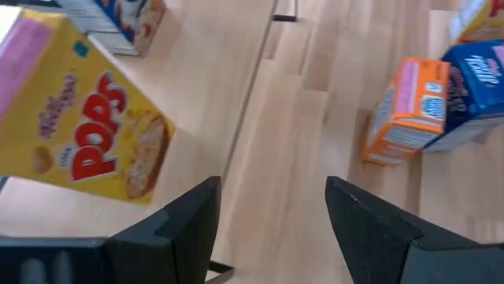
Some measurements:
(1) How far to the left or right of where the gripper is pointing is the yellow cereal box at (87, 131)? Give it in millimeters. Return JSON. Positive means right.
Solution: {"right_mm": -100}
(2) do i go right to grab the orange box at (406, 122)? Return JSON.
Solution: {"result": true}
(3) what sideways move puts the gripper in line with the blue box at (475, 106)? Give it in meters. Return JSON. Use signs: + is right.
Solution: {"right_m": 0.185}
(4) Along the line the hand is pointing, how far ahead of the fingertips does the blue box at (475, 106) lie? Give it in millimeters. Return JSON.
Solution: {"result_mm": 125}
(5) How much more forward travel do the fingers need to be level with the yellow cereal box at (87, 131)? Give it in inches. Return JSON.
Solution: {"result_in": 1.3}
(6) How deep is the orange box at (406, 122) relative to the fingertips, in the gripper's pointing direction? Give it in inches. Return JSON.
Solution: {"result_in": 4.7}
